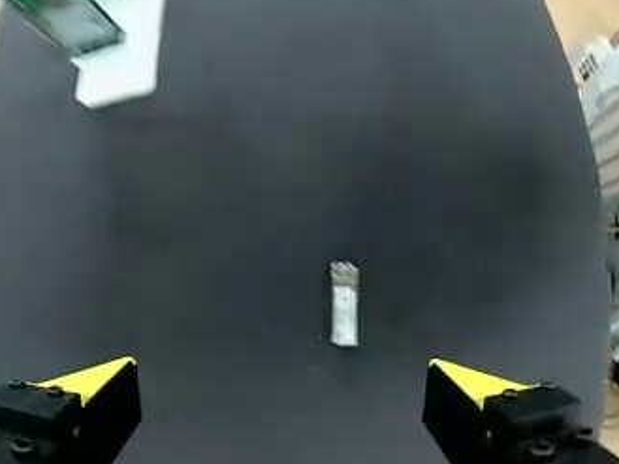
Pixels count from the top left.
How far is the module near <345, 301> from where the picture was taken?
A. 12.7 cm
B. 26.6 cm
B.
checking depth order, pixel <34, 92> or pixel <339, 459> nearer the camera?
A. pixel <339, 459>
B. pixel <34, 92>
A.
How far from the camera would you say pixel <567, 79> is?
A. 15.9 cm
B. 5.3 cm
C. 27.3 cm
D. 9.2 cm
C.
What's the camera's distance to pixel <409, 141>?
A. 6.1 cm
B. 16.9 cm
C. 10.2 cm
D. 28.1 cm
D.
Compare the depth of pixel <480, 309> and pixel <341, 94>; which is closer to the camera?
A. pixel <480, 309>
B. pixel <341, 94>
A.
